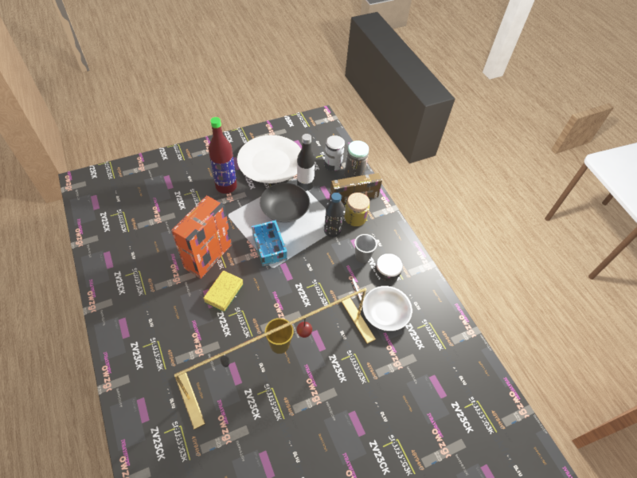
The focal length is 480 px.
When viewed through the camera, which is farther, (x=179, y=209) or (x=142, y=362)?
(x=179, y=209)

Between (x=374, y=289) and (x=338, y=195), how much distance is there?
1.012 feet

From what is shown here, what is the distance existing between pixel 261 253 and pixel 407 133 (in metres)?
1.517

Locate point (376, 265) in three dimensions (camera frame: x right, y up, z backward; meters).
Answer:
(0.183, -0.084, -1.522)

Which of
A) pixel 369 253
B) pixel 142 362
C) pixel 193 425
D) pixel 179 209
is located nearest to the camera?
pixel 193 425

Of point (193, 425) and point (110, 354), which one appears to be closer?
point (193, 425)

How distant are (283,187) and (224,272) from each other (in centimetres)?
39.1

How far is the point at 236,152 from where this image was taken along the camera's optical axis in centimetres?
181.6

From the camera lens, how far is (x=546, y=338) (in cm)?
219.7

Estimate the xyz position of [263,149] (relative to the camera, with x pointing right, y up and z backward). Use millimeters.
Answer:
(-207, 340, -1826)

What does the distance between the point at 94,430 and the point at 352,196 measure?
1362 millimetres

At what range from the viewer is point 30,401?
193.5 cm

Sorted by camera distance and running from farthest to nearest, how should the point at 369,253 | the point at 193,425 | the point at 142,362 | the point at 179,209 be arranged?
1. the point at 179,209
2. the point at 369,253
3. the point at 142,362
4. the point at 193,425

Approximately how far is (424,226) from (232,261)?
1.306m

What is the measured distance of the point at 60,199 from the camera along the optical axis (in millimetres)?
2518

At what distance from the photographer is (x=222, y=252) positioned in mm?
1542

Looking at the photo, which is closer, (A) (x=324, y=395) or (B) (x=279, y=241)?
(A) (x=324, y=395)

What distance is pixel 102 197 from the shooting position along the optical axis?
5.459 ft

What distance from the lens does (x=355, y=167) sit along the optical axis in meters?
1.687

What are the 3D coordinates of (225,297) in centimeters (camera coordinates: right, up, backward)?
(-27.6, -17.4, -142.9)

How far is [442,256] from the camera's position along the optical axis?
2432 millimetres

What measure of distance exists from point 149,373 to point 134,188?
685mm

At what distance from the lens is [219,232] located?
1459 millimetres
